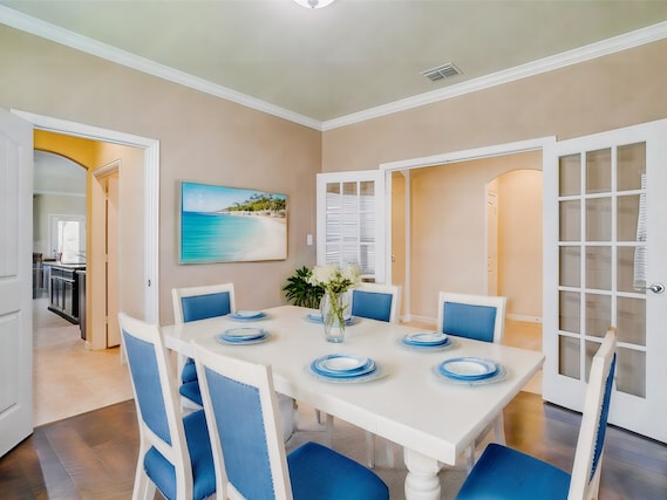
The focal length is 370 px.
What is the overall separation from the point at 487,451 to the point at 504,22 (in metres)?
2.56

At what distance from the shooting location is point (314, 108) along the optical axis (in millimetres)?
3995

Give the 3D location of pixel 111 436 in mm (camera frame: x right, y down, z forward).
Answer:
(-1439, 1208, 2370)

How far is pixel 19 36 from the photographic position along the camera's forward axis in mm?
2348

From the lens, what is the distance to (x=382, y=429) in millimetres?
1054

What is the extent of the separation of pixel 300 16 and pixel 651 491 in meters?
3.32

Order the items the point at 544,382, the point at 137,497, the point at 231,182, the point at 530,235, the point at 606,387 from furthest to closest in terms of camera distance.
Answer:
the point at 530,235, the point at 231,182, the point at 544,382, the point at 137,497, the point at 606,387

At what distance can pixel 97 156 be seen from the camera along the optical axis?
4194 mm

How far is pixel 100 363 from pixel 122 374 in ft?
1.59

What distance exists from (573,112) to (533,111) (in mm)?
286

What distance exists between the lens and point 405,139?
3.83m

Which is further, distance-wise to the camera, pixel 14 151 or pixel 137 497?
pixel 14 151

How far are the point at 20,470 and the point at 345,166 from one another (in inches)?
146

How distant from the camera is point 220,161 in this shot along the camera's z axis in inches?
138

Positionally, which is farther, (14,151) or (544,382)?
(544,382)

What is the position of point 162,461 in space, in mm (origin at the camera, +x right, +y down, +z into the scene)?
(-645, 798, 1377)

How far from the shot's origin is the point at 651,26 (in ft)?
8.20

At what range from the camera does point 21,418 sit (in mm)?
2280

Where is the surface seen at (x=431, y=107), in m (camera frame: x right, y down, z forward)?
(0.96, -1.40, 3.62)

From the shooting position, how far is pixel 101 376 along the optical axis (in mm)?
3340

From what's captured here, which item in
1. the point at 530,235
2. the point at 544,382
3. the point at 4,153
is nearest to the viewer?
the point at 4,153

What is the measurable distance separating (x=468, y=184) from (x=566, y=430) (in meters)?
3.88

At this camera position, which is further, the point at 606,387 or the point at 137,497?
the point at 137,497
